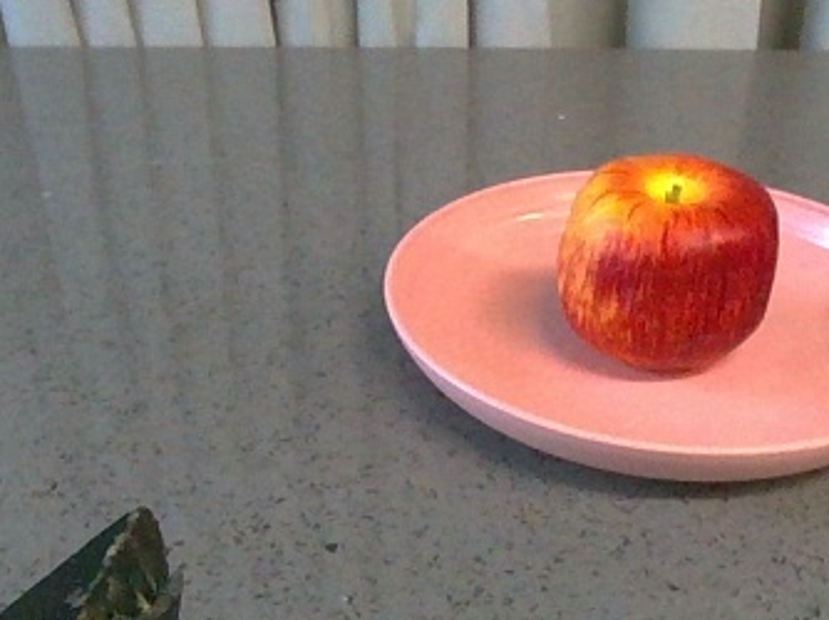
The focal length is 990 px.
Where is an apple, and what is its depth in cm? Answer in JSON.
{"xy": [671, 236], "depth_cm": 29.4}
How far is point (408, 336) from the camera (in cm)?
30.8
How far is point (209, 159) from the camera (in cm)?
52.3
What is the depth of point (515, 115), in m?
0.595
